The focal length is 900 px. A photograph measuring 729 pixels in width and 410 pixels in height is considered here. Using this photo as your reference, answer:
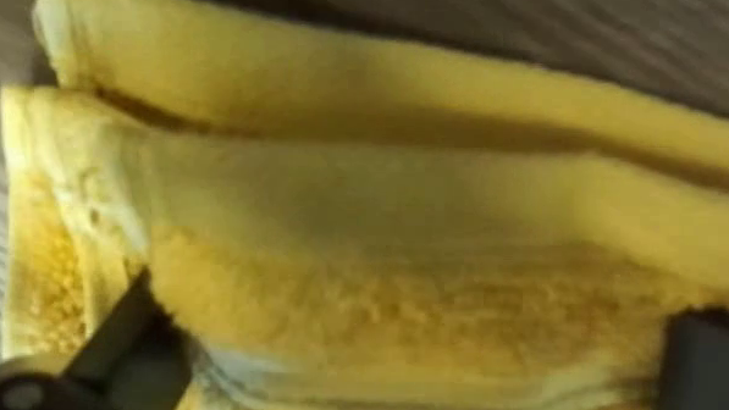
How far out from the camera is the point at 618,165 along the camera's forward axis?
0.125m

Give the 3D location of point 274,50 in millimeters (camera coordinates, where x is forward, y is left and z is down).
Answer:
(121, 12, -21)

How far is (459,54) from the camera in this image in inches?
4.74

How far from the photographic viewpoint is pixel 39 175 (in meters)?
0.134

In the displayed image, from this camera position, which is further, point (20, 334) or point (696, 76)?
point (20, 334)

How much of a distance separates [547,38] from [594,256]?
33 mm

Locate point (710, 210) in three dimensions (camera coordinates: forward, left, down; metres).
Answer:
(0.125, -0.046, 0.001)

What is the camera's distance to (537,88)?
0.399ft

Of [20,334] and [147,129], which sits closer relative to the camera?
[147,129]

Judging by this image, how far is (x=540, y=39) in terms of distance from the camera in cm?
12.0

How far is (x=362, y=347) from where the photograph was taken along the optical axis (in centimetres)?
13.2

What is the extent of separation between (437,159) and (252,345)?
3.8 centimetres

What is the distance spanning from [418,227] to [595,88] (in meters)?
0.031

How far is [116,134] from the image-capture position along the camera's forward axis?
0.411 feet

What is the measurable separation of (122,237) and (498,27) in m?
0.063

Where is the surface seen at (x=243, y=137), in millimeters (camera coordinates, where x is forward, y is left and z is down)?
(126, 17, -10)

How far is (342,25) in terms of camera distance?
122 millimetres

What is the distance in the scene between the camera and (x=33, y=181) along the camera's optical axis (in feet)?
0.442

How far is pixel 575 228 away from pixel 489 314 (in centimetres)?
1.7

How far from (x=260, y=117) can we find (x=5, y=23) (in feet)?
0.135

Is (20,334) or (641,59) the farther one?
(20,334)
